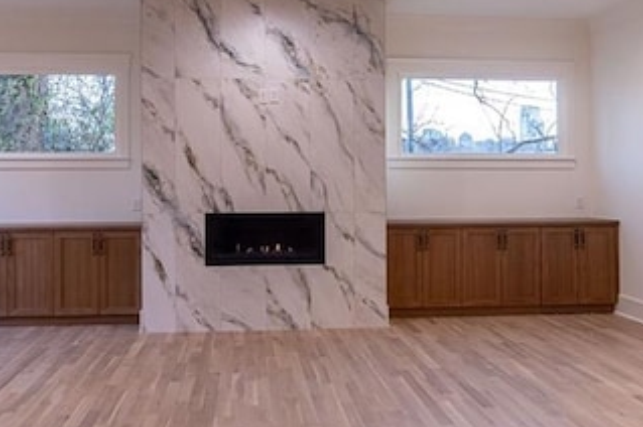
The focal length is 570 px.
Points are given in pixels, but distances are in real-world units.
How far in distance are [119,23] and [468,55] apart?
3.75 m

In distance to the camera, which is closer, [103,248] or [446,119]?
[103,248]

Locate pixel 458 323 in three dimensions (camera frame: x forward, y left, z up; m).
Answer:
(5.70, -1.31, -1.04)

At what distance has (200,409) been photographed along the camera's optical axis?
3.46m

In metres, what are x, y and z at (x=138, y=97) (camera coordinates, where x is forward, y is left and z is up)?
(5.78, 1.94, 1.23)

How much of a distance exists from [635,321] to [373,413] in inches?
142

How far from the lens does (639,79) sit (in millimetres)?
5637

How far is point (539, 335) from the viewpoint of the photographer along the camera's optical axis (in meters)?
5.26

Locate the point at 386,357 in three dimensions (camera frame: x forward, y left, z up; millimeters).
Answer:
(4551, -485, -1105)

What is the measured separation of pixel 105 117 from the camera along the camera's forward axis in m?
5.79

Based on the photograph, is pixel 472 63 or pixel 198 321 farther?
pixel 472 63

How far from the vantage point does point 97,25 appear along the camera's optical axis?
5.66m

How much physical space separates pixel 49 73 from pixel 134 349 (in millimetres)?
3020

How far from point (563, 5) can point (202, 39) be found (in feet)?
11.9

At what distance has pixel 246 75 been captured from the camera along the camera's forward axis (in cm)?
518

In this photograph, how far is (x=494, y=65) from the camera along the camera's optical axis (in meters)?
6.25

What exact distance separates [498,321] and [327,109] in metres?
2.66

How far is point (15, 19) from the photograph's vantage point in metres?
5.53

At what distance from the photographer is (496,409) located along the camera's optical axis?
11.7ft

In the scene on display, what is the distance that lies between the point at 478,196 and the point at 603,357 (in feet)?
7.23

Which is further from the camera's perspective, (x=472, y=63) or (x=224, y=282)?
(x=472, y=63)
